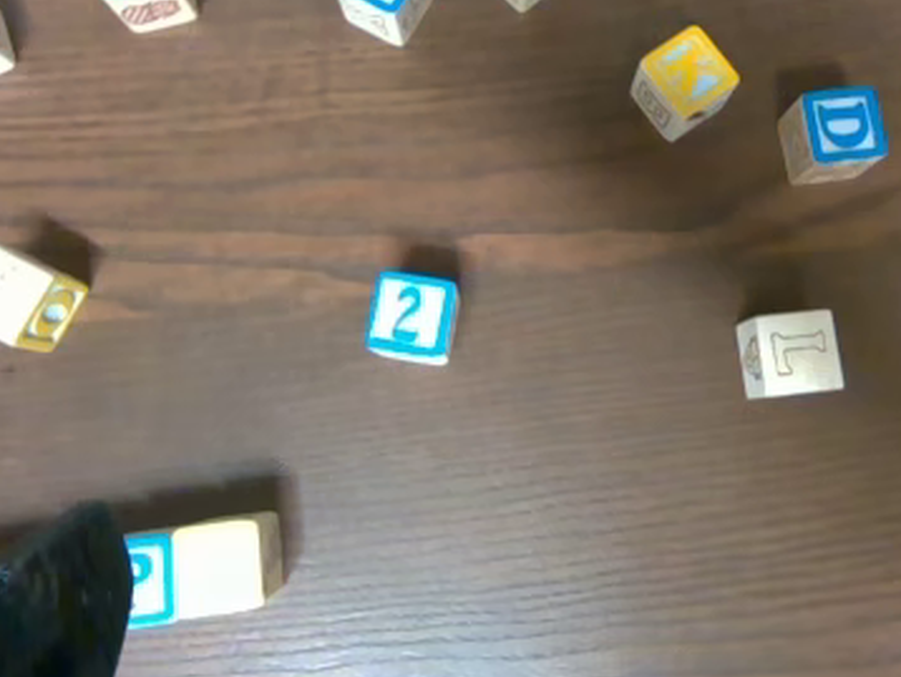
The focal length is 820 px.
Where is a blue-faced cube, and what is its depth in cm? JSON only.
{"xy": [416, 300], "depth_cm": 30.6}
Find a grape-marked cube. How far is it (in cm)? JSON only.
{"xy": [829, 127], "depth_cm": 32.1}
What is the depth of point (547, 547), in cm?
31.6
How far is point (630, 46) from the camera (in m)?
0.36
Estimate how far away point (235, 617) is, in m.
0.31
